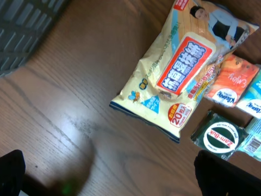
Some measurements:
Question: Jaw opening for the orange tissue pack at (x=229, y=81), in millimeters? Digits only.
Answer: 48

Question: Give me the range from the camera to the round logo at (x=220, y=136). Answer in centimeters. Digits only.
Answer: 28.9

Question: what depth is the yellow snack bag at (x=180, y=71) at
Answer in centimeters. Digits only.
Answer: 26.6

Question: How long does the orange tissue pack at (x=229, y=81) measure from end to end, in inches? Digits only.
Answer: 2.9

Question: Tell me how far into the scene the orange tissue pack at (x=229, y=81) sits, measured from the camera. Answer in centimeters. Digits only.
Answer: 26.8

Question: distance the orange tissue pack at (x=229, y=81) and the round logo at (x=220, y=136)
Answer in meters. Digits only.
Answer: 0.091

